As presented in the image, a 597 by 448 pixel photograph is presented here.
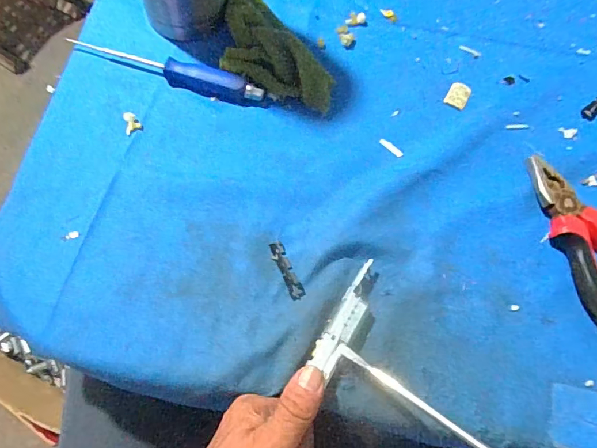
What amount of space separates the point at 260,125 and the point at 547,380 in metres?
0.292

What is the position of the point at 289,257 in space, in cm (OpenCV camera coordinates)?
(-0.7, 2.5, 33.0)

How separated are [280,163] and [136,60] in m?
0.172

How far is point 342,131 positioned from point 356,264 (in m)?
0.121

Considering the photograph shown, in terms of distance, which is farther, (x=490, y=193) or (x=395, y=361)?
(x=490, y=193)

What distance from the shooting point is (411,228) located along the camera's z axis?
1.135 ft

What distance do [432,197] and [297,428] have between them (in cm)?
20.7

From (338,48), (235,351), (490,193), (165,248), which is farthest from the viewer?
(338,48)

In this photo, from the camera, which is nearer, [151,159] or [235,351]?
[235,351]

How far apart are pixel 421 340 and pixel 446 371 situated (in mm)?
26

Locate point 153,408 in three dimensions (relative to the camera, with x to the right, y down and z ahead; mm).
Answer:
(-142, 180, 410)

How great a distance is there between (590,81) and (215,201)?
1.179 ft

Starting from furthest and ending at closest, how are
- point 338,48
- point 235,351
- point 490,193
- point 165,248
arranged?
point 338,48 → point 490,193 → point 165,248 → point 235,351

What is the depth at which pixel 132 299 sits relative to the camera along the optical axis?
12.29 inches

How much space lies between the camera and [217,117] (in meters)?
0.375

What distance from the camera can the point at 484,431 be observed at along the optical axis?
29.8cm

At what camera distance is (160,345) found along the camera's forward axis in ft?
0.988

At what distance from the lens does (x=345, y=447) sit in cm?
43.8

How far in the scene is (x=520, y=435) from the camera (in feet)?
0.986

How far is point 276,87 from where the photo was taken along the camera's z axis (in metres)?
0.377

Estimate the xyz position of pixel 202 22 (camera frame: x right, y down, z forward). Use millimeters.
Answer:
(-89, -187, 392)

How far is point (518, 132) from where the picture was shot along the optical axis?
1.270 ft
